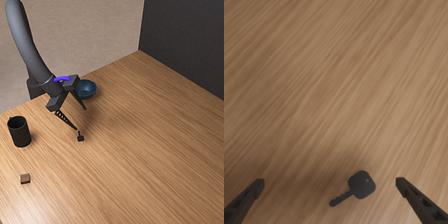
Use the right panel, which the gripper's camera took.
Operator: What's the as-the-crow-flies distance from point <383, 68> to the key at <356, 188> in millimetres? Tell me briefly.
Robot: About 167mm apart.
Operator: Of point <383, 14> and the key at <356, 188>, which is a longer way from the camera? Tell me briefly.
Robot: The more distant is point <383, 14>.
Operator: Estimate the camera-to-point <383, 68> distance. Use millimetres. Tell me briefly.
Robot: Around 300mm.
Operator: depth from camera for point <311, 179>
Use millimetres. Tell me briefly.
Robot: It's about 237mm away.
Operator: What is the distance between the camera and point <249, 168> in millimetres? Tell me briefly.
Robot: 243mm, roughly.
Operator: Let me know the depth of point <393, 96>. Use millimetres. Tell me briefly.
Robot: Approximately 281mm.
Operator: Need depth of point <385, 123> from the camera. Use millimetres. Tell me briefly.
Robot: It's about 265mm away.
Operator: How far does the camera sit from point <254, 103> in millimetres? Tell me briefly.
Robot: It's about 280mm away.
